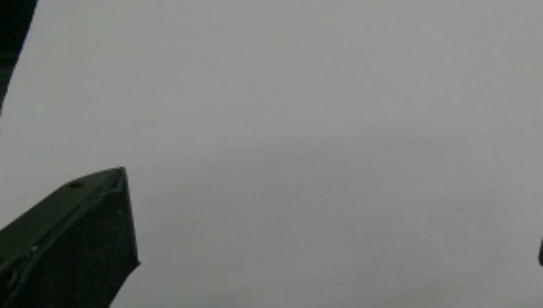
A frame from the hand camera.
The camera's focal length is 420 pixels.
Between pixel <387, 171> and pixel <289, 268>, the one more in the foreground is pixel <289, 268>.
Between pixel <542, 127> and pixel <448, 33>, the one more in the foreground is pixel <542, 127>.
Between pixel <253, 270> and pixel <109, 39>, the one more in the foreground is pixel <253, 270>.
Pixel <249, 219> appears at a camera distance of 147 mm.
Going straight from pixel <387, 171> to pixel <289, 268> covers 53 mm.
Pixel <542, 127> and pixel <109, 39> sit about 209 mm from each other.
